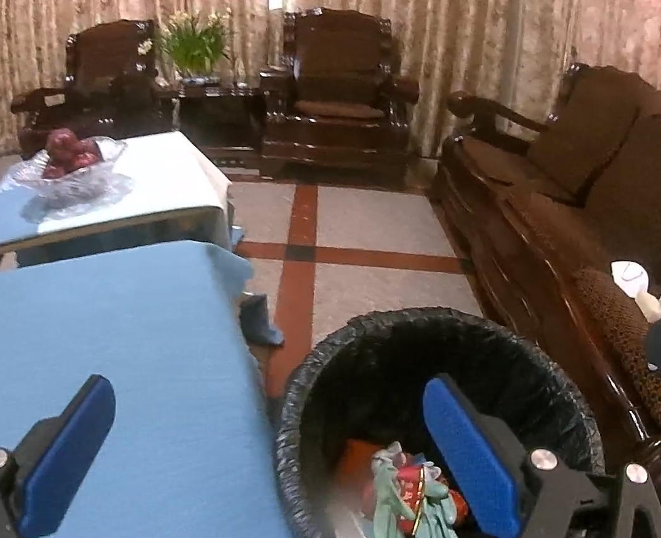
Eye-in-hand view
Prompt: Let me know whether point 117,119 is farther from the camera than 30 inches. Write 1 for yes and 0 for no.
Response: 1

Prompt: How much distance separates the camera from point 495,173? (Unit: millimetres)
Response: It's roughly 1403 millimetres from the lens.

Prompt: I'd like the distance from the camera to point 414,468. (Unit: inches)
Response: Estimated at 17.8 inches.

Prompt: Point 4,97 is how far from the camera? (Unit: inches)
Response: Roughly 89.7 inches from the viewpoint.

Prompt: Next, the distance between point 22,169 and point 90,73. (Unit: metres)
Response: Straight line: 2.171 metres.

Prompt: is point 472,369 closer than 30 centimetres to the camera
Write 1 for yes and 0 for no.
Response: 0

